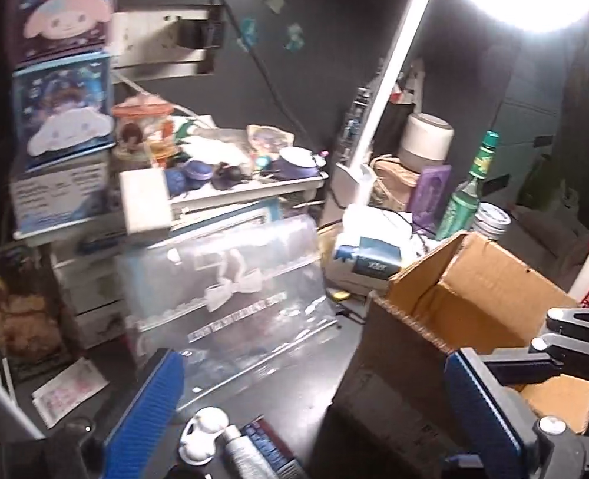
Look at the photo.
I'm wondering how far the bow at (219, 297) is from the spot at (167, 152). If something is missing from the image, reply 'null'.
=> 156 millimeters.
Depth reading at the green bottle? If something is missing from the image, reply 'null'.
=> 520 millimeters.
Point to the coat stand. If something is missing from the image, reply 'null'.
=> null
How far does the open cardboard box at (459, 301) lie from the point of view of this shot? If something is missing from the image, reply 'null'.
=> 350 millimeters.
